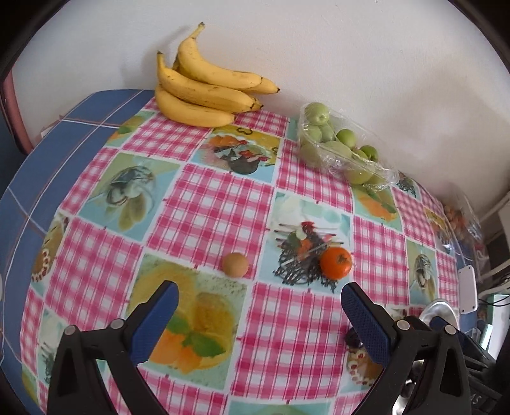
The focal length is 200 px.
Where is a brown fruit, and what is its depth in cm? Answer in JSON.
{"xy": [235, 264], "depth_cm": 17.9}
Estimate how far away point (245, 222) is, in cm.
22.4
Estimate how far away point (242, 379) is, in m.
0.145
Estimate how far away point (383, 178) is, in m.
0.255
